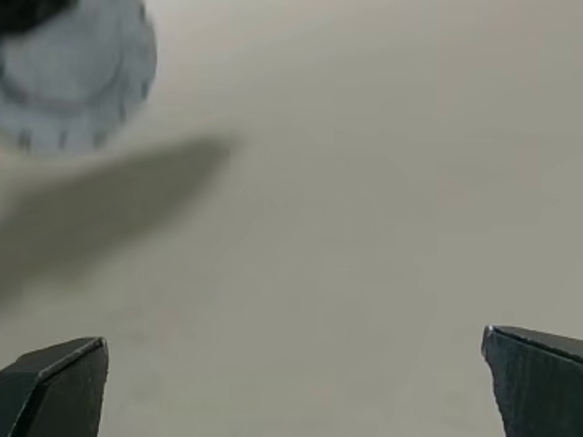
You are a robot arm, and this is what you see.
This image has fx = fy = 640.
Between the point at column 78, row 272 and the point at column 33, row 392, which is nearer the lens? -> point at column 33, row 392
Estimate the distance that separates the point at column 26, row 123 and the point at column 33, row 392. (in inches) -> 8.9
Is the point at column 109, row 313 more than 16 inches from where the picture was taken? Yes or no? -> No.
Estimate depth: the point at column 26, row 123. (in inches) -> 10.6
